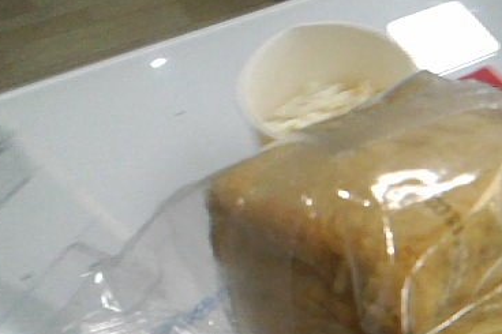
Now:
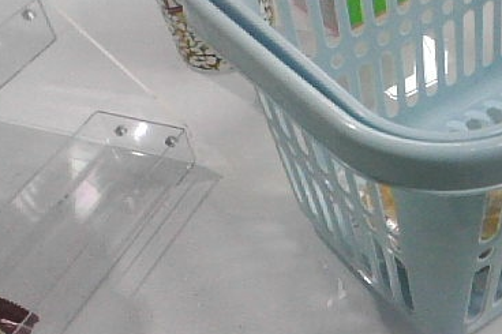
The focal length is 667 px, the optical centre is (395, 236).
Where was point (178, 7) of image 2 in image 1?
hidden
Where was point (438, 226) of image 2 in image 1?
out of view
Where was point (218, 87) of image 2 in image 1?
hidden
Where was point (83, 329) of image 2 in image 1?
out of view
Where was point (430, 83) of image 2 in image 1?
out of view
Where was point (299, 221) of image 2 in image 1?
out of view
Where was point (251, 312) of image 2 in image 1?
out of view
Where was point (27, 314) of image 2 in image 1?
out of view
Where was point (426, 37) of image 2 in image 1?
out of view
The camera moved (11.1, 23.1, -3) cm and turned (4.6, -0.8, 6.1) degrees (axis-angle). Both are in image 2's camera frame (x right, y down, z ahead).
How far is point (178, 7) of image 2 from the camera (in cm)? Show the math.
In image 1: hidden, so can't triangulate
Depth by eye: about 53.4 cm
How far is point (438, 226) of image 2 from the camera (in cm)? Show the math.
In image 1: out of view, so can't triangulate
Depth by eye: about 29.1 cm
